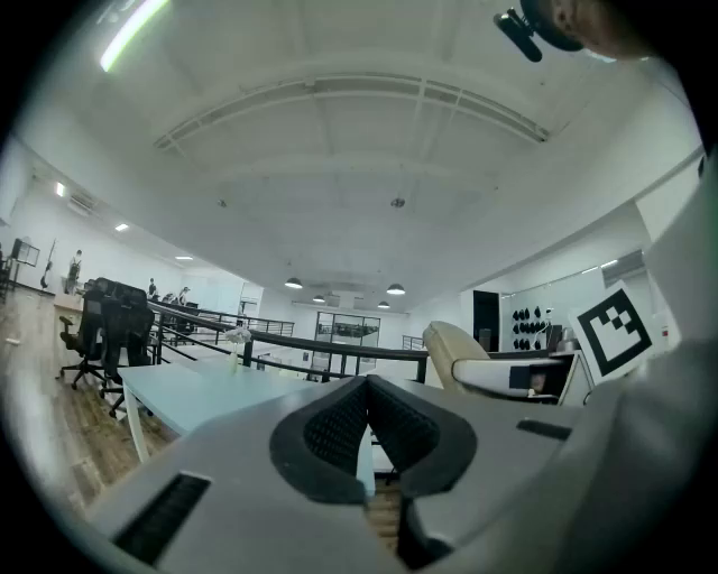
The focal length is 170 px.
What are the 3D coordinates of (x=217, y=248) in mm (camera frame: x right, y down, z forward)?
(-3467, -964, 3307)

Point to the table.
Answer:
[185,392]

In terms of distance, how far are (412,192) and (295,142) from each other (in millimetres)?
2064

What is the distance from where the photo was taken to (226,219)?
3286 millimetres

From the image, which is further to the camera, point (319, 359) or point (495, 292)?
point (319, 359)

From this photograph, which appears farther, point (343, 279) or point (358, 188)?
point (343, 279)

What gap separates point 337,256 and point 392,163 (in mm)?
3209

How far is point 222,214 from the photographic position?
125.20 inches

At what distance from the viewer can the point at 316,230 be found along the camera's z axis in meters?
4.012

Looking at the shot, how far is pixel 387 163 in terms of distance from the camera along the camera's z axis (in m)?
2.223

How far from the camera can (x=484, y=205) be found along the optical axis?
2.542 m

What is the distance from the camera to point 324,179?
8.633 ft

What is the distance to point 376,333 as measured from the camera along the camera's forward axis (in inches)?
311.89

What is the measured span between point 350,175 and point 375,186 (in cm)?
47.2

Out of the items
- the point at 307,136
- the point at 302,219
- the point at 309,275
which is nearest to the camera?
the point at 307,136

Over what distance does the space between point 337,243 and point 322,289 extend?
3085 millimetres

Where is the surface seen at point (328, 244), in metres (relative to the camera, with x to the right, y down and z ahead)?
(-0.913, -1.208, 4.587)

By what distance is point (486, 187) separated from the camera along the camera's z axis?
7.265 ft
